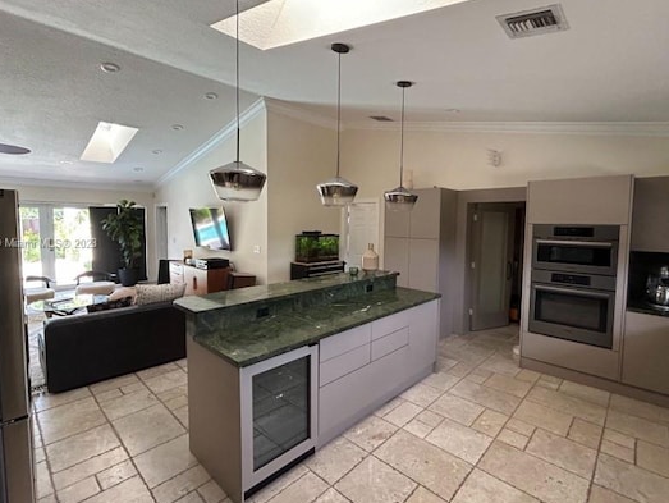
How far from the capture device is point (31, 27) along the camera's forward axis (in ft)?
9.55

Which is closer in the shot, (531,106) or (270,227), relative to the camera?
(531,106)

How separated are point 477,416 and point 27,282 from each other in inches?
353

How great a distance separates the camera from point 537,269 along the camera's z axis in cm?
372

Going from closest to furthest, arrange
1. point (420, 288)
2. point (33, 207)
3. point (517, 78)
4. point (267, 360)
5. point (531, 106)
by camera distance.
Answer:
point (267, 360), point (517, 78), point (531, 106), point (420, 288), point (33, 207)

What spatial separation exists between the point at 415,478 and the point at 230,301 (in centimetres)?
173

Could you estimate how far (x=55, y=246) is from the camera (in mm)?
8190

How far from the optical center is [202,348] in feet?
7.48

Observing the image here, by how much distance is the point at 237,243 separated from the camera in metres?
5.89

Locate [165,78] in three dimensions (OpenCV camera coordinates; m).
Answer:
(-1.94, -1.99, 3.98)

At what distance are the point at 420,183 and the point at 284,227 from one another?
217 centimetres

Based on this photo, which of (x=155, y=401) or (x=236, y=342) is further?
(x=155, y=401)

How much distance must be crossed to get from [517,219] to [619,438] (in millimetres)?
3470

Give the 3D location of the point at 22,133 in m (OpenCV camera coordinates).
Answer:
(-4.51, -1.71, 5.07)

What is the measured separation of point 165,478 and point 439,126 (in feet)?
16.0

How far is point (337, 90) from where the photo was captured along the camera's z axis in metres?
3.84

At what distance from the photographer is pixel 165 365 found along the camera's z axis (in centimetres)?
398

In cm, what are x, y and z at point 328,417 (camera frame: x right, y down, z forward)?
(-5, 120, 255)

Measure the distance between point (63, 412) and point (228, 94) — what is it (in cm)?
388

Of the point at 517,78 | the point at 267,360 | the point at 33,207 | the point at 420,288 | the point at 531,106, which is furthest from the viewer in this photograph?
the point at 33,207

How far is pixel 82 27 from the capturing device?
285cm

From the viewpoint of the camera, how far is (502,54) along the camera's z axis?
241 cm

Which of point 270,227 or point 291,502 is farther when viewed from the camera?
point 270,227
